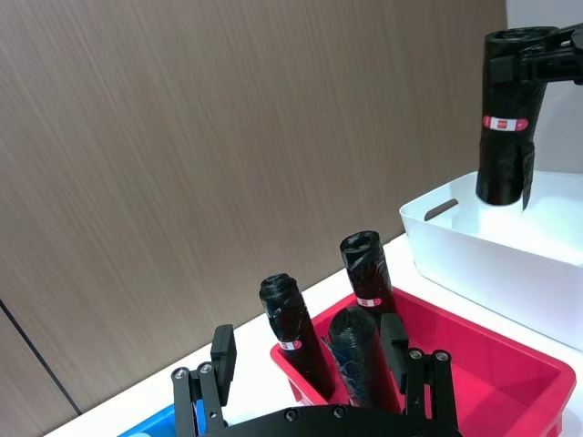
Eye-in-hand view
What's the difference between how far the spot at pixel (285, 69) is and how far the spot at pixel (69, 73) is from the camera in cm? Leave out the unit.
12.1
Estimate the distance from the camera to the spot at pixel (475, 137). Give it in cm. Leave out the unit.
76.7
Where along the depth axis is the spot at pixel (465, 227), counting from the camera in cm? Leave out the unit.
62.0
Please verify whether the lens is less than 10 cm from the spot at pixel (368, 352). True or false?
False
is the spot at pixel (186, 342) closer than 32 cm to the camera
True or false?
False
